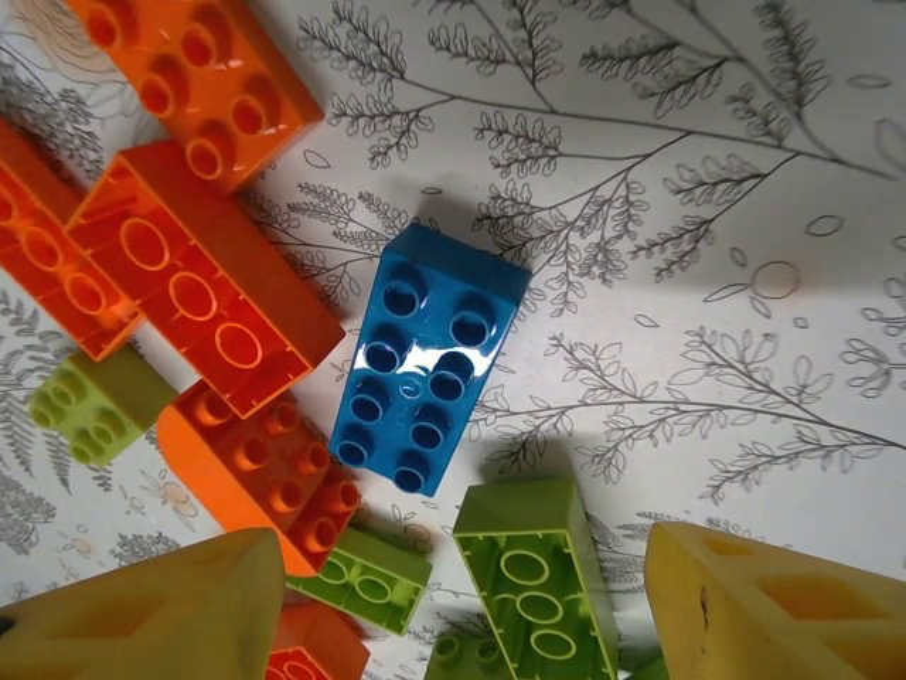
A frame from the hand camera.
Distance check: which is closer to the gripper's fingertips, the orange brick at pixel (205, 70) or the blue lego at pixel (445, 301)?
blue lego
For the gripper to distance itself from the green lego at pixel (105, 403), does it need to move left or right?
right
Compared with the green brick at pixel (373, 580), which side is the orange brick at pixel (205, 70) on in the image, left or right?
left
Tell me if the green brick at pixel (373, 580) is up or down from the blue lego at pixel (445, 301) in this photo.
down
In camera depth, does carrying the green brick at pixel (373, 580) to the orange brick at pixel (205, 70) take it farther from the lens or closer to the lens?
closer
The direction from the green lego at pixel (105, 403) to the orange brick at pixel (205, 70) in the image: down or up?
up
Is 34 millimetres of forward travel enough to carry the fingertips beyond the point where they line up with the green lego at pixel (105, 403)? (Y/N)
N
